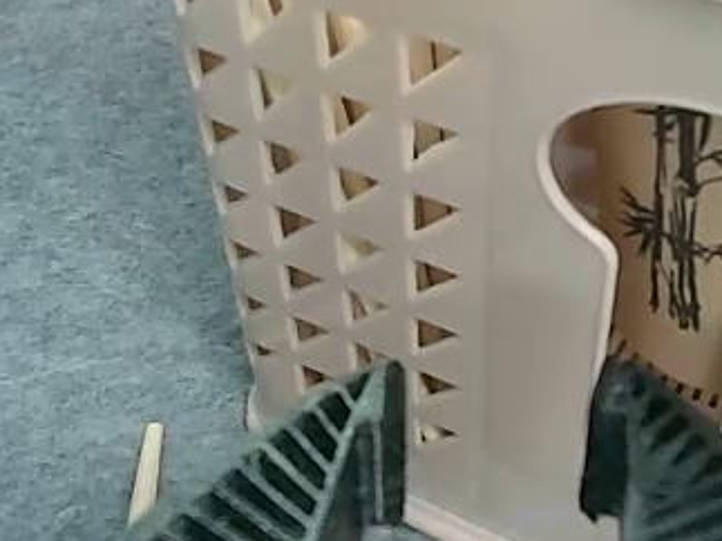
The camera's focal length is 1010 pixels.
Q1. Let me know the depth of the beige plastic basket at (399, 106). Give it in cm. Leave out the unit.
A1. 16.4

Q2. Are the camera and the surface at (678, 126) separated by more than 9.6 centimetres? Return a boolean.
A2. True

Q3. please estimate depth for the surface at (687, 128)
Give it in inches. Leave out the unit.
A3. 5.4

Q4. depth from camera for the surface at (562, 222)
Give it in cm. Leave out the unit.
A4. 15.9

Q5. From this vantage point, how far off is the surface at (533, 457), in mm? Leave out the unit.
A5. 205

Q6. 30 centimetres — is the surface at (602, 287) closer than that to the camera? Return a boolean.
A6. True

